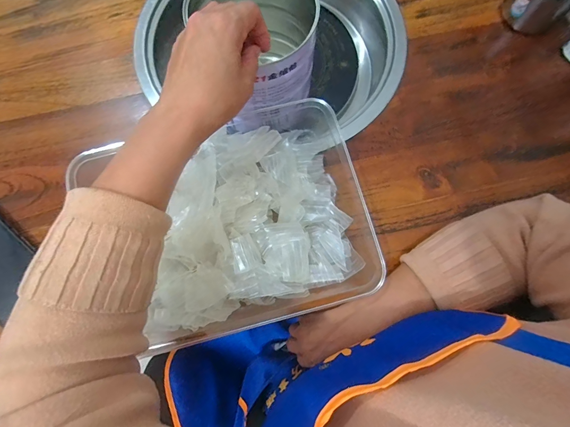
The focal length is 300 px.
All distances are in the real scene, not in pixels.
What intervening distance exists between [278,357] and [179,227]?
28.5 centimetres

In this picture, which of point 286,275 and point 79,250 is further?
point 286,275

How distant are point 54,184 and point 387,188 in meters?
0.43

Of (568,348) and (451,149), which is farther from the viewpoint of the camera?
(451,149)

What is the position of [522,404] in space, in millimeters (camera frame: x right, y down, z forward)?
(127, 102, 162)

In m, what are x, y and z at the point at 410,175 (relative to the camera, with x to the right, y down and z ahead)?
(0.162, -0.049, 0.391)

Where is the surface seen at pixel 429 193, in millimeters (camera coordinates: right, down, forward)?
(184, -25, 387)

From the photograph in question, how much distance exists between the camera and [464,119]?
1.356 feet

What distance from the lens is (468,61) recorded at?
1.434 ft

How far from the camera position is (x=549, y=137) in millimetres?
416

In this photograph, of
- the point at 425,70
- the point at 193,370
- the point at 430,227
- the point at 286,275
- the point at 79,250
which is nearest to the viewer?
the point at 79,250

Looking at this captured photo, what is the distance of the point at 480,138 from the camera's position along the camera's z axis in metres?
0.40

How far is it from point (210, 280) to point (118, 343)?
12.6 centimetres

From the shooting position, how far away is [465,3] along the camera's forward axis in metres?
0.46

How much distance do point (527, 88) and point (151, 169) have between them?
20.02 inches

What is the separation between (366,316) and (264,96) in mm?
265

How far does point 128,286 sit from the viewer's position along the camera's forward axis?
0.20 metres

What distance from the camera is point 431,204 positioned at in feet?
1.26

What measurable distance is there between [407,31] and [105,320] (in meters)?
0.51

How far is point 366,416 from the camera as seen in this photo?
0.653ft

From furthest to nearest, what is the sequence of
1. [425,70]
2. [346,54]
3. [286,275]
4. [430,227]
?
1. [346,54]
2. [425,70]
3. [430,227]
4. [286,275]

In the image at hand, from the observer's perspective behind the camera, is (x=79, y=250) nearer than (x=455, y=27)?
Yes

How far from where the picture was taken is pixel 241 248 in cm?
31.8
